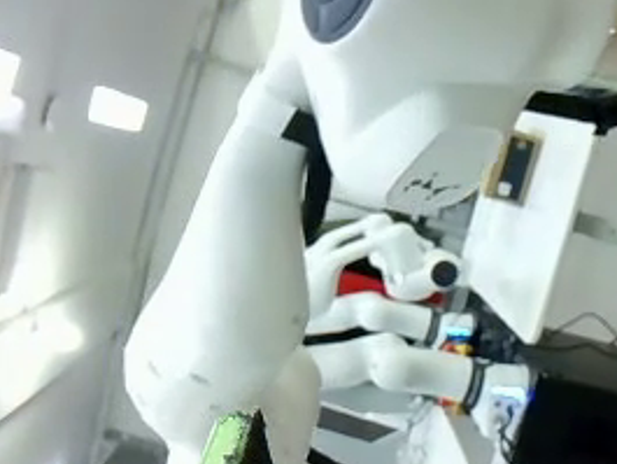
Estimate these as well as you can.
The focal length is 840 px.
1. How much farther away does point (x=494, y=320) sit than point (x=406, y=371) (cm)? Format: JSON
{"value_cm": 40}
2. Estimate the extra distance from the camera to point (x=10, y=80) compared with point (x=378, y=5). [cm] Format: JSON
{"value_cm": 257}
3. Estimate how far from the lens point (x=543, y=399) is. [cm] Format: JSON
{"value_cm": 185}
